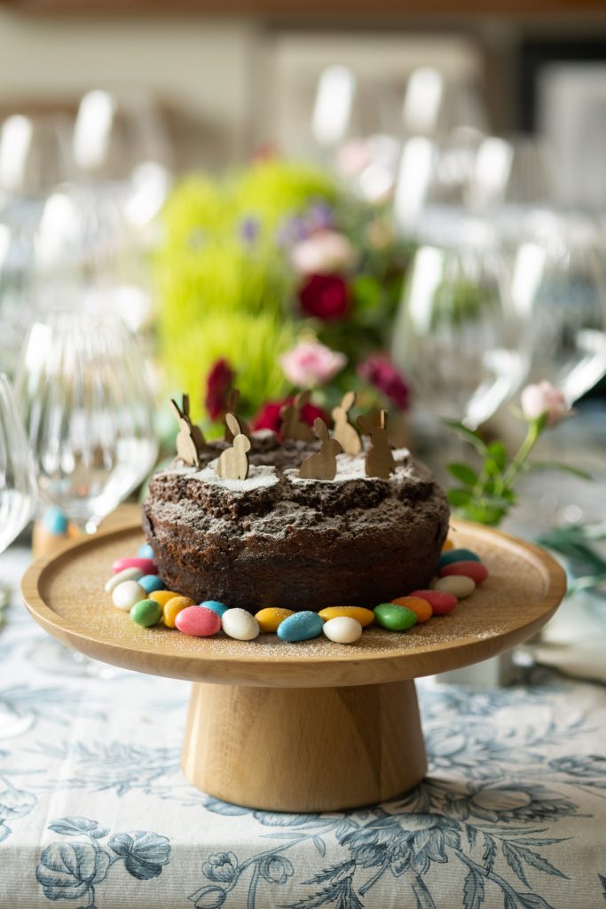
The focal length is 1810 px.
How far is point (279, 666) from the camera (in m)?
0.917
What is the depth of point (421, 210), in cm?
236.6
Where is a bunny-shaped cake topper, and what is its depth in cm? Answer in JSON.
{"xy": [187, 433], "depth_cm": 103.9}
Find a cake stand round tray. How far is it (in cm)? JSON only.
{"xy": [302, 685], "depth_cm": 92.6}
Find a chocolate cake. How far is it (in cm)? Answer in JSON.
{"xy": [295, 531], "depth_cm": 97.6}
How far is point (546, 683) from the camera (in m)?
1.165
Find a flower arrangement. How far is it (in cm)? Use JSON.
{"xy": [276, 293], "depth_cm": 188.3}
